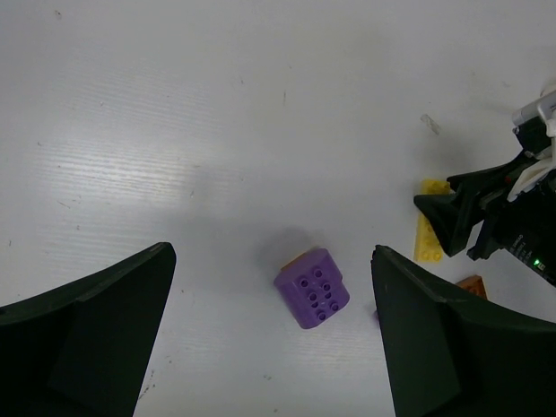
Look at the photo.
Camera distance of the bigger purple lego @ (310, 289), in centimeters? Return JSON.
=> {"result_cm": 32.9}
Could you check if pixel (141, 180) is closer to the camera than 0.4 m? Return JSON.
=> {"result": true}
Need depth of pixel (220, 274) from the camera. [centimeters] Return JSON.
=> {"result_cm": 35.5}
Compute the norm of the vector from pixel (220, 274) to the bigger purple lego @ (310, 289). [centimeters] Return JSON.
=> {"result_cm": 9.3}
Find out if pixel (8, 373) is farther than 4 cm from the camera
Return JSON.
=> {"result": true}
